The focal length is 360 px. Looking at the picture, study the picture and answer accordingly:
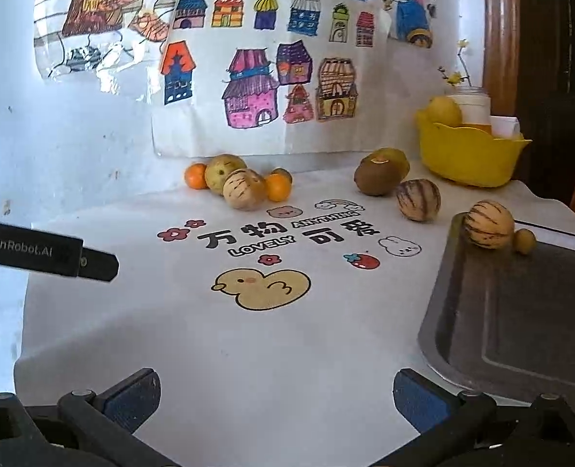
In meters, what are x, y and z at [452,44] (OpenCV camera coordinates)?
(0.329, -0.391, 0.604)

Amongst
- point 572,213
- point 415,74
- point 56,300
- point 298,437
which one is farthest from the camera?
point 415,74

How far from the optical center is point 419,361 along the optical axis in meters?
0.193

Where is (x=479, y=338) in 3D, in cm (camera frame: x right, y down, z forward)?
(12.8, 6.6, 20.9)

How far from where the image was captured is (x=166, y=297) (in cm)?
24.5

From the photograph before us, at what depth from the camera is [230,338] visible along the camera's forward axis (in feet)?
0.684

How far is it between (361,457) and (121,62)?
0.446m

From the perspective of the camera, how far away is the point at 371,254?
316 millimetres

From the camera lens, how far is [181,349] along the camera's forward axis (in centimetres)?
19.8

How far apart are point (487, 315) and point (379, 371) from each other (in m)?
0.107

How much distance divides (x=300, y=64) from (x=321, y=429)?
463 millimetres

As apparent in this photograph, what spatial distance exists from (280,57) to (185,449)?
46.5cm

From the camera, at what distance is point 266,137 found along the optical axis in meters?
0.489

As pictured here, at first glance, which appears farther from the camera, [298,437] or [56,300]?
[56,300]

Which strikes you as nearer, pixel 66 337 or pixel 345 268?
pixel 66 337

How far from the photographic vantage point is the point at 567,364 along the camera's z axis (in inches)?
6.94

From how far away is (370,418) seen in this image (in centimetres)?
15.7

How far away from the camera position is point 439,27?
579mm

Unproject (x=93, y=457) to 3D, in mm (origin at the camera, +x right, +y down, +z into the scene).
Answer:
(-36, 40, 50)

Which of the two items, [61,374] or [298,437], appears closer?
[298,437]

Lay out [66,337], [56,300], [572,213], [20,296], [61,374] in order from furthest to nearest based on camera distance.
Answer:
[572,213], [20,296], [56,300], [66,337], [61,374]

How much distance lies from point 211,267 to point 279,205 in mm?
152

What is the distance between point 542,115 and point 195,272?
784 mm
